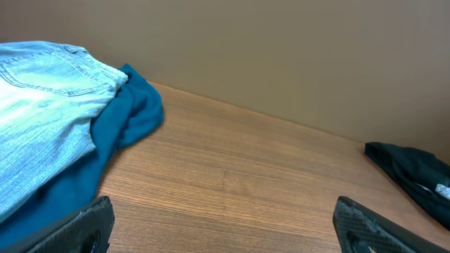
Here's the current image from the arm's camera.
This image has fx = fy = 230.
> Would the gripper still be short of the denim shorts at x=35, y=105 after advancing 10 inches in the direction it points? True or false?
False
> left or right to line up w/ the denim shorts at x=35, y=105?
Left
> Is the dark-blue garment at x=133, y=112 located at the right of the gripper, in this picture? True or false?
False
> Suppose you drive the end effector forward by 20 inches. Would you still come up short of the dark-blue garment at x=133, y=112? True or false?
False
